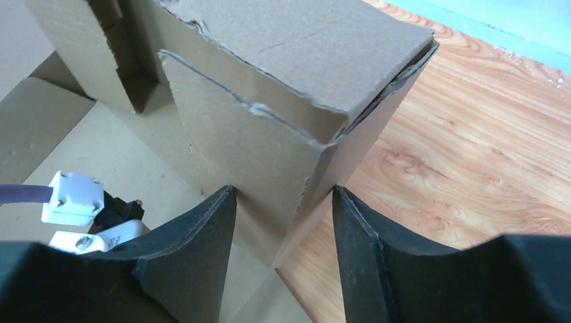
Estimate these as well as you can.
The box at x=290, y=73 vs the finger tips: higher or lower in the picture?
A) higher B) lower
A
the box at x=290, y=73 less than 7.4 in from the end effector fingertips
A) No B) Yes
B
